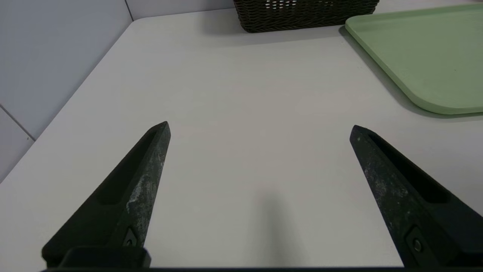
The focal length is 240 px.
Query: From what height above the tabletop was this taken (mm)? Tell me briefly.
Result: The camera is at 173 millimetres.
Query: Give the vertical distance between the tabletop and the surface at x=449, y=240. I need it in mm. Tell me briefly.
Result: It's 104 millimetres up.
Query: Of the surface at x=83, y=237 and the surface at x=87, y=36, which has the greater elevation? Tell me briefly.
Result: It's the surface at x=83, y=237.
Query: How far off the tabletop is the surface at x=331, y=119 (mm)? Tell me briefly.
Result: It's 0 millimetres up.
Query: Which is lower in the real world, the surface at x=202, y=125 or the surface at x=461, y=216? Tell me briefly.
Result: The surface at x=202, y=125 is lower.
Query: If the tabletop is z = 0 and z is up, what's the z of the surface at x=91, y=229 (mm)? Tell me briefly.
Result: Its height is 114 millimetres.
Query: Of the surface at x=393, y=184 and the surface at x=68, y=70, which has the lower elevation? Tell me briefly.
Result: The surface at x=68, y=70 is lower.
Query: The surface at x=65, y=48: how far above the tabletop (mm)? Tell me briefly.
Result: Its height is 49 millimetres.
